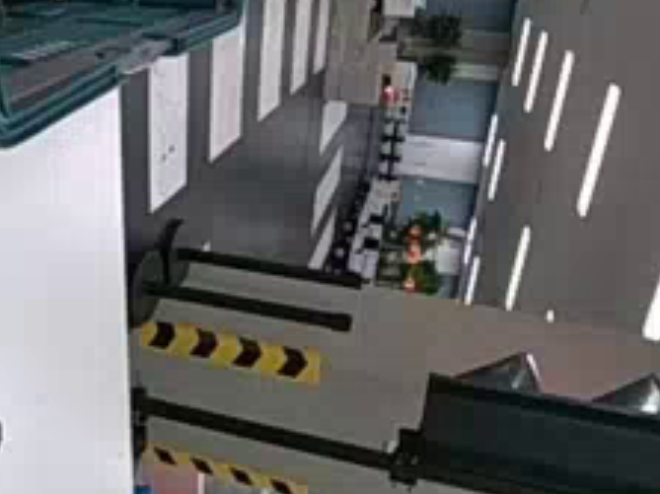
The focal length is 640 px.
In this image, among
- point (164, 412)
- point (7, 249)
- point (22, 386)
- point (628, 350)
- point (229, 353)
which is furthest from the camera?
point (628, 350)

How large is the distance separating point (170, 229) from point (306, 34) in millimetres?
2877

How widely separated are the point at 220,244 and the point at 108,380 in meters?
3.125

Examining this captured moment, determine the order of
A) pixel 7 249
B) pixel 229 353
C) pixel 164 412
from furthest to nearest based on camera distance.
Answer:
pixel 229 353, pixel 164 412, pixel 7 249

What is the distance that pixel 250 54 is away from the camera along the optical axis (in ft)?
12.120

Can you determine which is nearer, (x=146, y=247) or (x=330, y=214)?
(x=146, y=247)

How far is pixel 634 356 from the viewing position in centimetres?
300.3

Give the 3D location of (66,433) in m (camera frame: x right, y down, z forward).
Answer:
(-0.263, 0.187, 0.619)

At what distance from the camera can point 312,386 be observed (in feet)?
8.881

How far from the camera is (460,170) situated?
49.525 feet

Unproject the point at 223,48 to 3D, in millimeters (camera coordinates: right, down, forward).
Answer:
(-546, -1012, 3196)

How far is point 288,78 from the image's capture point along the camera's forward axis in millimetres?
4823

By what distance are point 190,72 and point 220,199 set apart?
95.8cm

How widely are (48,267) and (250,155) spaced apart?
11.937ft

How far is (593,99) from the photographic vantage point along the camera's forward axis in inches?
271.04

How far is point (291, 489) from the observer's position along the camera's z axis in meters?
2.867

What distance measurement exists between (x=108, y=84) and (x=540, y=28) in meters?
11.565

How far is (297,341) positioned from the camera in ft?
9.203

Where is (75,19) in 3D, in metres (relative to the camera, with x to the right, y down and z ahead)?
(-0.157, -0.141, 0.376)

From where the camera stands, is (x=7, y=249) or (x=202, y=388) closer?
(x=7, y=249)

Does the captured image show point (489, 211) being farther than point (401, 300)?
Yes

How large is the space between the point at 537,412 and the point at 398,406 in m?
0.943

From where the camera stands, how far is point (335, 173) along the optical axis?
8.695 m
